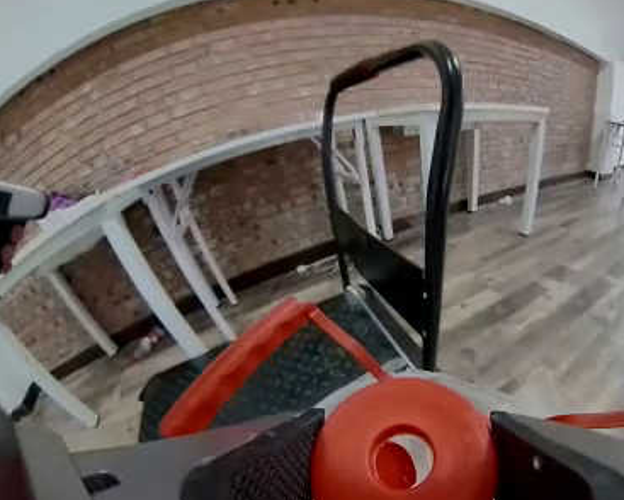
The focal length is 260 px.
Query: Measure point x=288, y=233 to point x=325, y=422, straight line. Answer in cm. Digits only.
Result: 142
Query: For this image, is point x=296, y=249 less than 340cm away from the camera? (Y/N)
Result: Y.
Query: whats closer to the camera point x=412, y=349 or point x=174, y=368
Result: point x=412, y=349
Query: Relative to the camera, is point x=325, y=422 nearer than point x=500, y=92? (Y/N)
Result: Y.
